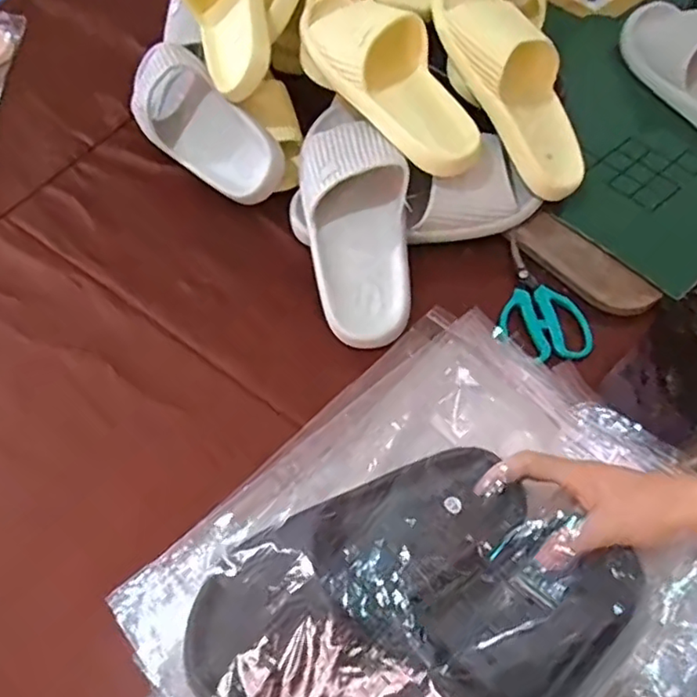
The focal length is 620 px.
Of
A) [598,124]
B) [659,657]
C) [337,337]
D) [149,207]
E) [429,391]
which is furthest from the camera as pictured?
[598,124]

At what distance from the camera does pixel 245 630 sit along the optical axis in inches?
17.30

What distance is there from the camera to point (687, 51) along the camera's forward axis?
0.750m

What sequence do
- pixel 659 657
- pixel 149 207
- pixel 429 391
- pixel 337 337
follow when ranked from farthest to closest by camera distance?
pixel 149 207, pixel 337 337, pixel 429 391, pixel 659 657

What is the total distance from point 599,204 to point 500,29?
0.732 feet

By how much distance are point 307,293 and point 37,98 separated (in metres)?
0.496

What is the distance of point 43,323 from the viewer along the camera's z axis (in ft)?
2.137

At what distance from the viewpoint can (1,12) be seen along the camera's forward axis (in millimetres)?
900

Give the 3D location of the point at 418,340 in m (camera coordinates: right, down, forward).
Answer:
(0.067, -0.008, 0.600)

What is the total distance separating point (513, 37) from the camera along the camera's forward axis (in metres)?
0.616

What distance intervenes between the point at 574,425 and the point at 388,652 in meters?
0.267

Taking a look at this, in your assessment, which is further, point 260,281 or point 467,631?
point 260,281

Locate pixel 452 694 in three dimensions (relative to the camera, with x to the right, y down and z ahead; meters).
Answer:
(0.061, 0.204, 0.371)

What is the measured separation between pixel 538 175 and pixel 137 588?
540 millimetres

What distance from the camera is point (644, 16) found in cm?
80.1

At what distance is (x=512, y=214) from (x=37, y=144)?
0.588m

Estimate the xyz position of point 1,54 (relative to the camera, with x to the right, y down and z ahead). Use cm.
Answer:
(-49.2, -41.7, 87.8)

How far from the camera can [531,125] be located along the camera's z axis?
642 millimetres

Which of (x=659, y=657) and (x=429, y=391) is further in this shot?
(x=429, y=391)

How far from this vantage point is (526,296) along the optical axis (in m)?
0.630

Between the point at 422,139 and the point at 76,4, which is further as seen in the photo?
the point at 76,4

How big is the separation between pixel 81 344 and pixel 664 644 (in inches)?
22.48

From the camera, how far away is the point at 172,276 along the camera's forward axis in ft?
2.211
